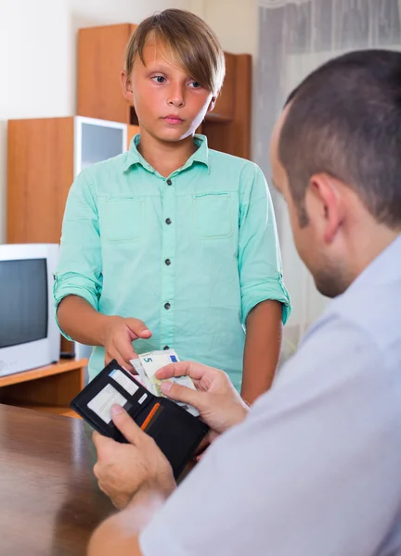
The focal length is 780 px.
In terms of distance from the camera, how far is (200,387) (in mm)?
1318

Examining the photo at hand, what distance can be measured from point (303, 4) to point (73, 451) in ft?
13.5

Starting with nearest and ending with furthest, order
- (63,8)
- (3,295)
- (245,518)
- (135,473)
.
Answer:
(245,518) < (135,473) < (3,295) < (63,8)

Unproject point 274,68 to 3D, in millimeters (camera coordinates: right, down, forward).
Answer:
(465, -1325, 4945)

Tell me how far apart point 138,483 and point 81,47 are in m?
3.53

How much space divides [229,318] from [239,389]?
15 centimetres

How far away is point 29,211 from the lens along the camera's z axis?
377cm

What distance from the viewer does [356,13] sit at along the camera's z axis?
473cm

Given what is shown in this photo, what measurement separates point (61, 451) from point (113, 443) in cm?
33

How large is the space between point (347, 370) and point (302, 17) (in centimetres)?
452

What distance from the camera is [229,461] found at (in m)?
0.72

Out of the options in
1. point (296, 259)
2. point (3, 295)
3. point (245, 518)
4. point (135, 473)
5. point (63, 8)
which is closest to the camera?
point (245, 518)

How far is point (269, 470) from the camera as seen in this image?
70cm

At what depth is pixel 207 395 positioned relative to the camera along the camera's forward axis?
1254mm

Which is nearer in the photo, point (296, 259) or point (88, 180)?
point (88, 180)

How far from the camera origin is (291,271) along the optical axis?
490 cm

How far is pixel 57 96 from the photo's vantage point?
4078mm

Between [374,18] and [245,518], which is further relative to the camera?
[374,18]

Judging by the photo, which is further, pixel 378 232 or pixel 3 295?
pixel 3 295

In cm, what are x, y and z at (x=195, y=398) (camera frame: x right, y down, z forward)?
(-1, 19, 125)

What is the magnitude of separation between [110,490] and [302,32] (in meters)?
4.30

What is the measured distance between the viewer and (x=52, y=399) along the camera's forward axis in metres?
3.71

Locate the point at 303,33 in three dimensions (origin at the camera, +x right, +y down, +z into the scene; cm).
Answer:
(64, -152, 488)
